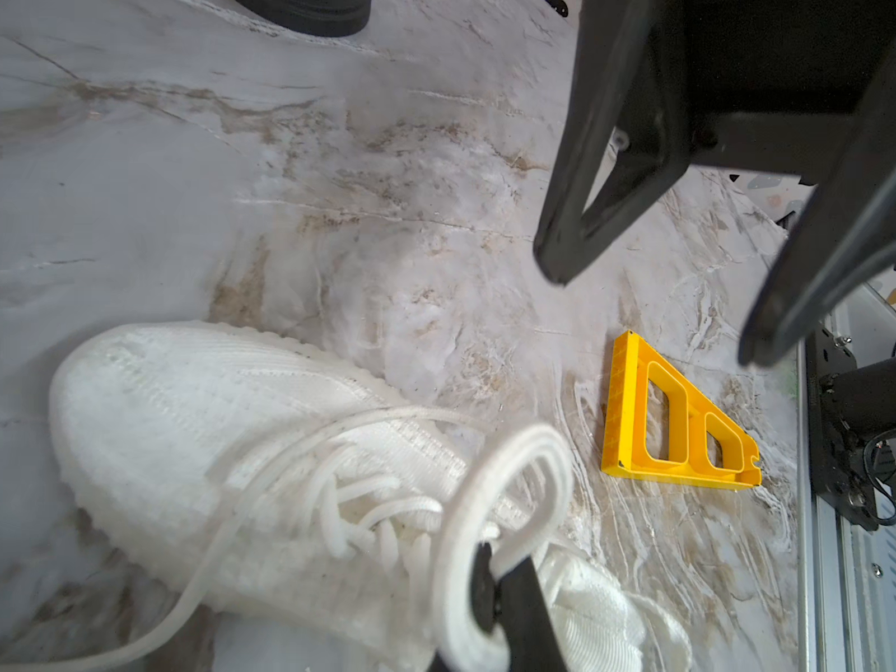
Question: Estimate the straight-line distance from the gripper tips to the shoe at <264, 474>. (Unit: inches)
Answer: 3.0 inches

